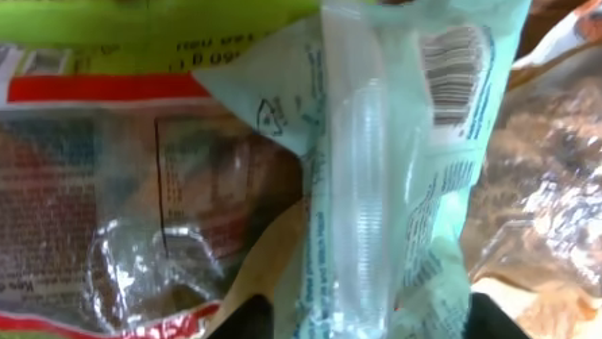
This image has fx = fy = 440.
- If a grasp were aimed at the exact centre of this view, on which side of the printed black barcode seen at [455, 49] would the gripper close, right or left?
- Left
- Is a small leftward camera yaw a good way to centre the printed black barcode?
- No
